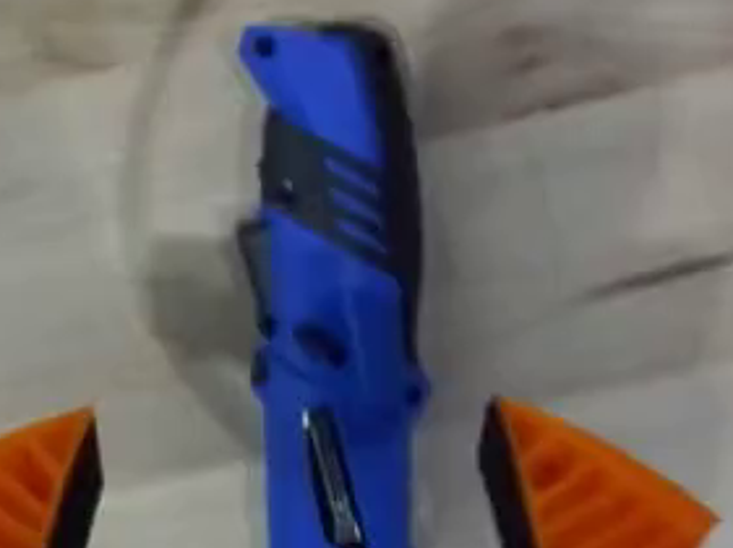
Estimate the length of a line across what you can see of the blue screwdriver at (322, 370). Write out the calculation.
Physical size ≈ 5.2 cm
Opposite edges: (250, 373), (420, 367)
Size in pixels = sqrt((420 - 250)^2 + (373 - 367)^2) = 170 px
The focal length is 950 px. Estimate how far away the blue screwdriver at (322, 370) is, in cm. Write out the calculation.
Distance from the camera = focal length * physical size / size in pixels = 950 * 5.2 / 170 = 29.1 cm
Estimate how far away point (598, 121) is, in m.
0.295
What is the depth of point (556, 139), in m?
0.297
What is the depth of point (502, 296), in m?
0.313
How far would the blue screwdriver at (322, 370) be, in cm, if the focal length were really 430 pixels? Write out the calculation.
Distance from the camera = focal length * physical size / size in pixels = 430 * 5.2 / 170 = 13.2 cm
